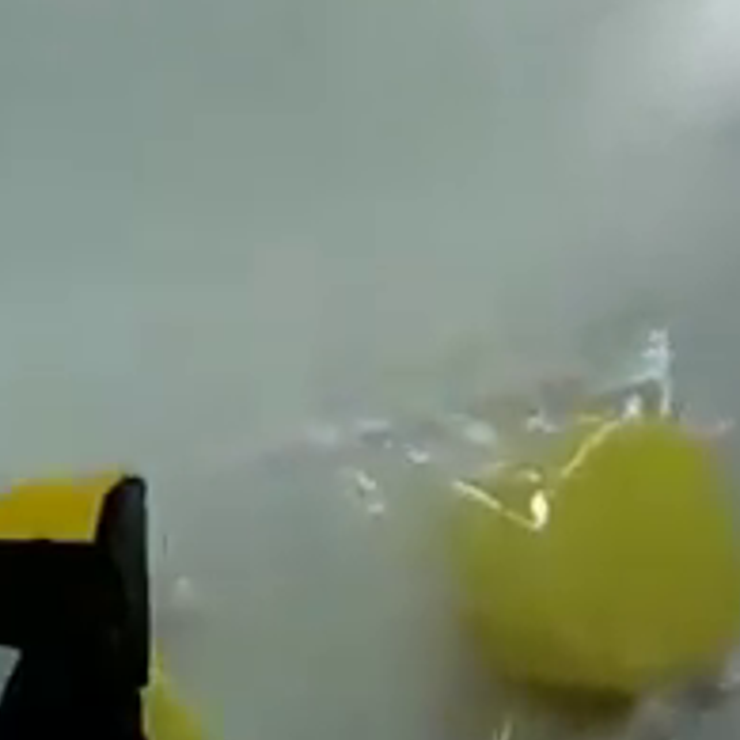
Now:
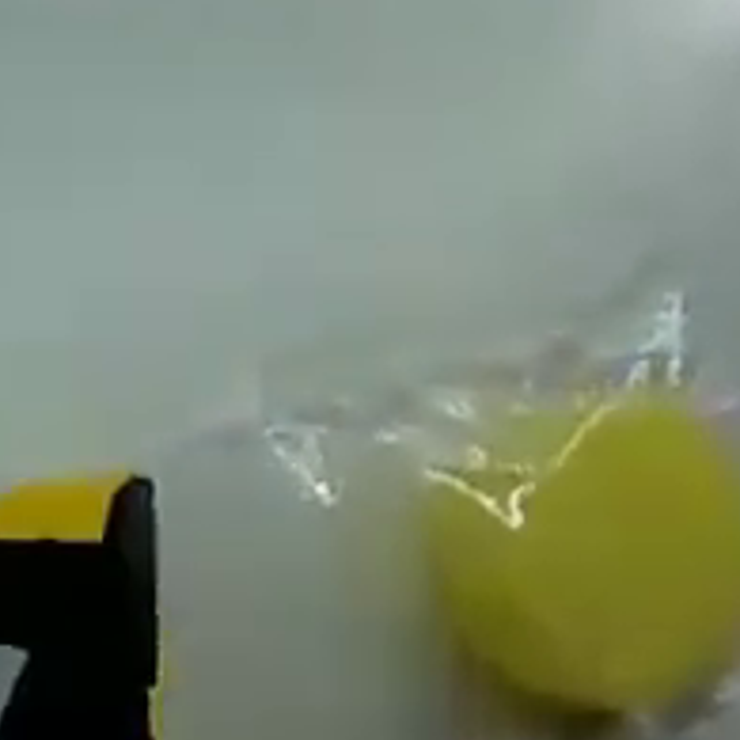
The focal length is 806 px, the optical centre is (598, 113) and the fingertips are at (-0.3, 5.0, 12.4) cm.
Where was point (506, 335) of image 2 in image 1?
[514, 374]
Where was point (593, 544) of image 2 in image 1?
[603, 547]
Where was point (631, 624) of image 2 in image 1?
[640, 618]
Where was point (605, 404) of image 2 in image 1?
[607, 424]
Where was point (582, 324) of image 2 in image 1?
[581, 361]
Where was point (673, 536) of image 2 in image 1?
[671, 537]
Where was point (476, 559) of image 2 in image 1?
[499, 559]
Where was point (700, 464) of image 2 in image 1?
[698, 479]
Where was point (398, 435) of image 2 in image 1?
[428, 456]
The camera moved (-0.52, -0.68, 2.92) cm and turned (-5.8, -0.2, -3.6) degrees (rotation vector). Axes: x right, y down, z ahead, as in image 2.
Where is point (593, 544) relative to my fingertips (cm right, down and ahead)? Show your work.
In image 1: (603, 547)
Lens distortion: significant, but it mostly cancels in the depth
Without the rotation = (603, 547) rotated by (5.8, 0.2, 3.6) degrees = (582, 446)
Parallax in y = 446 - 544 = -98 px
Pixels from centre = 446 - 113 = 333 px
Depth = (focal length · move down - pixels from centre · move ahead) / parallax = (806 · (-0.68) - 333 · 2.92) / (-98) = (-548.08 - 972.36) / (-98) = -1520.44 / (-98) = 15.5 cm
Right of the camera ≈ -0.1 cm
Down from the camera ≈ 9.2 cm
From the fingertips = (right, down, depth) - fingertips = (-0.1, 9.2, 15.5) - (-0.3, 5.0, 12.4) = (0.2, 4.2, 3.1) cm
Would the fingertips close on that exact spot? no
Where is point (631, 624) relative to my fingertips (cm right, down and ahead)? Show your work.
In image 1: (640, 618)
Lens distortion: significant, but it mostly cancels in the depth
Without the rotation = (640, 618) rotated by (5.8, 0.2, 3.6) degrees = (613, 512)
Parallax in y = 512 - 624 = -112 px
Pixels from centre = 512 - 113 = 399 px
Depth = (focal length · move down - pixels from centre · move ahead) / parallax = (806 · (-0.68) - 399 · 2.92) / (-112) = (-548.08 - 1165.08) / (-112) = -1713.16 / (-112) = 15.3 cm
Right of the camera ≈ 0.7 cm
Down from the camera ≈ 11.3 cm
From the fingertips = (right, down, depth) - fingertips = (0.7, 11.3, 15.3) - (-0.3, 5.0, 12.4) = (1.0, 6.3, 2.9) cm
Would the fingertips close on that exact spot? no
